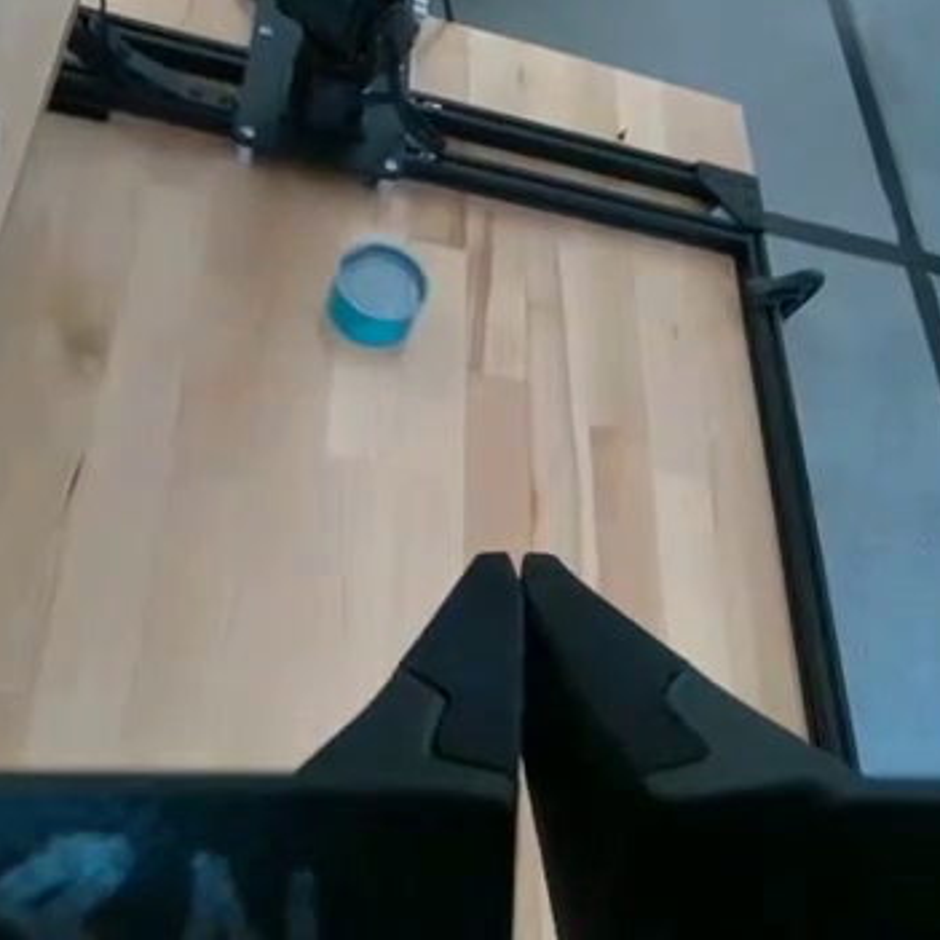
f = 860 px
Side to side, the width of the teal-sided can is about 63 millimetres.
